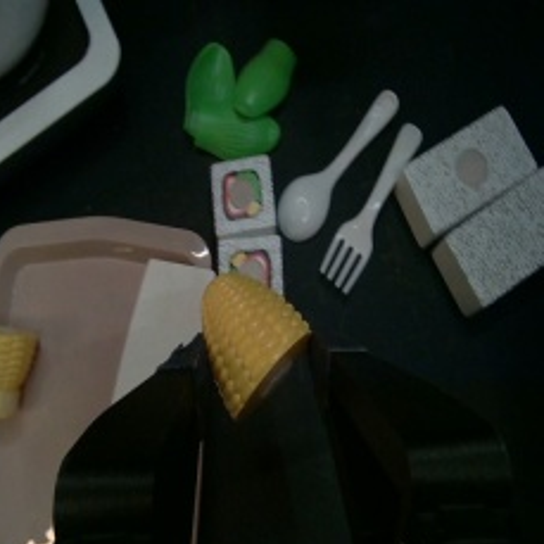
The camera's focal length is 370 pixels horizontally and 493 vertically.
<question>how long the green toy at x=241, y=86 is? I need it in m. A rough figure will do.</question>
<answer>about 0.05m</answer>
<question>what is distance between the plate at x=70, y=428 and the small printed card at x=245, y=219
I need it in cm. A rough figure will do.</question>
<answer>about 14cm</answer>
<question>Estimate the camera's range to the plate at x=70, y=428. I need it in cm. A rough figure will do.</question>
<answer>about 23cm</answer>
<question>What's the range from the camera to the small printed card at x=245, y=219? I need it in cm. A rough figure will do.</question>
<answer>about 22cm</answer>
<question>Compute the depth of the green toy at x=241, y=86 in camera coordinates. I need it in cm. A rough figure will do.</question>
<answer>about 24cm</answer>
